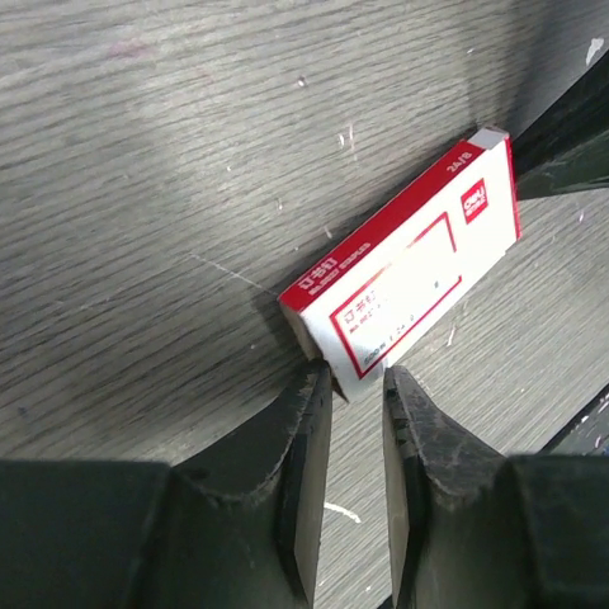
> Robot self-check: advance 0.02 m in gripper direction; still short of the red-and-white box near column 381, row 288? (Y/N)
N
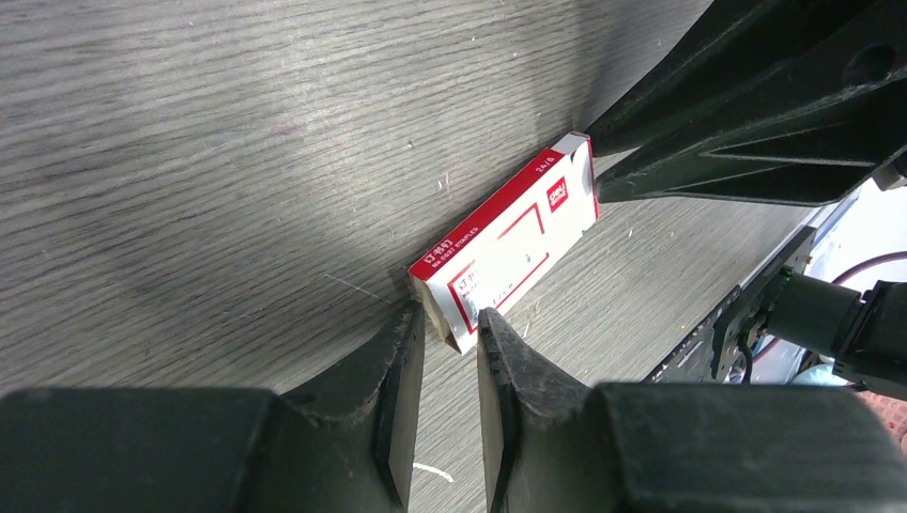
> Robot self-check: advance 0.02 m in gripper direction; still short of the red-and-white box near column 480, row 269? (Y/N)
N
